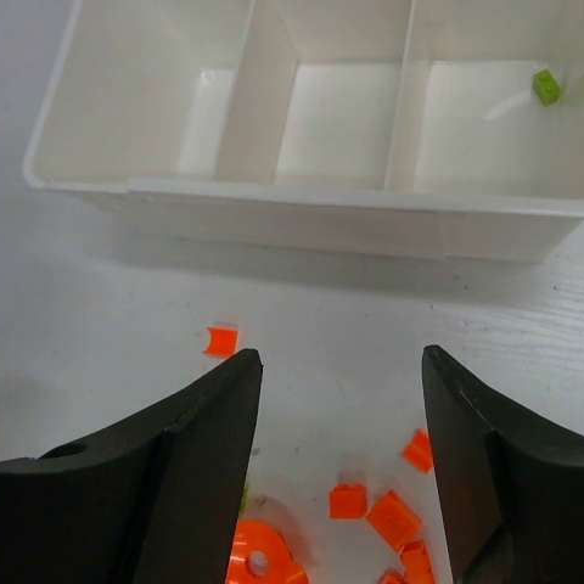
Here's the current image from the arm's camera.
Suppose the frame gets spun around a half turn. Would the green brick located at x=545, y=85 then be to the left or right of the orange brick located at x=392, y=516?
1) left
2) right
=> 1)
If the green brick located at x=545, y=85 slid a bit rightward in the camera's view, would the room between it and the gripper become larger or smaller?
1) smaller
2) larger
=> 2)
